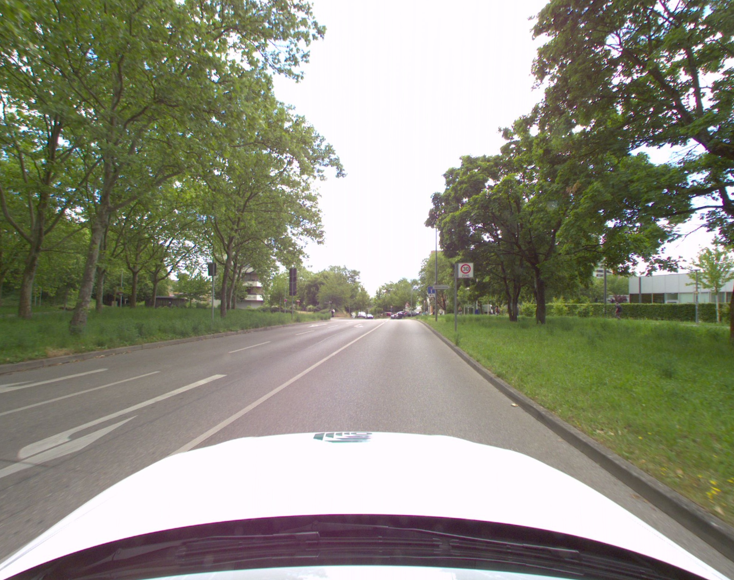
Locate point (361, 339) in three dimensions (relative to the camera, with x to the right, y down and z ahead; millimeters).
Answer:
(-270, 1926, 14240)

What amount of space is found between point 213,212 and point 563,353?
10.4m

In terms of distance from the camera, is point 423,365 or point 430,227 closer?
point 423,365

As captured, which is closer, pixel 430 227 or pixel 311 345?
pixel 311 345

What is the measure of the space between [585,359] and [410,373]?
3607 millimetres

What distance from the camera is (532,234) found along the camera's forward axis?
19.7m

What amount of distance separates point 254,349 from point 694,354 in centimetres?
1088

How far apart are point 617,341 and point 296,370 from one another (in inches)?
356

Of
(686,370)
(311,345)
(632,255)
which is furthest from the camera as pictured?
(632,255)

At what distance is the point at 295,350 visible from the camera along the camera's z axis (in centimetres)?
1102

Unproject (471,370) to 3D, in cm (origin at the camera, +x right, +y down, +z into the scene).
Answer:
(222, 172, 797)

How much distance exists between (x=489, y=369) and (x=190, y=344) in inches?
384

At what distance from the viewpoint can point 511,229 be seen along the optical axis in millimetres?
24435

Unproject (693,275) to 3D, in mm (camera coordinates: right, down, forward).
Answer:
(24992, -1109, 30091)

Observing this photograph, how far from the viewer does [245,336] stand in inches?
604

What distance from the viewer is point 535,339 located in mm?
11924

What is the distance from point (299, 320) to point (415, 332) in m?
11.2

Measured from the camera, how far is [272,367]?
26.6 feet

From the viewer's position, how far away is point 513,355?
8.78m

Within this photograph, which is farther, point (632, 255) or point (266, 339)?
point (632, 255)

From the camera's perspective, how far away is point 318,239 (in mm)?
24576

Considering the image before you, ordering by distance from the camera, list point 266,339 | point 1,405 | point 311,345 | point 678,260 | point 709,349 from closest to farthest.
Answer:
point 1,405 → point 678,260 → point 709,349 → point 311,345 → point 266,339

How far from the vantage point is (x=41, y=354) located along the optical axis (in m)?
7.84
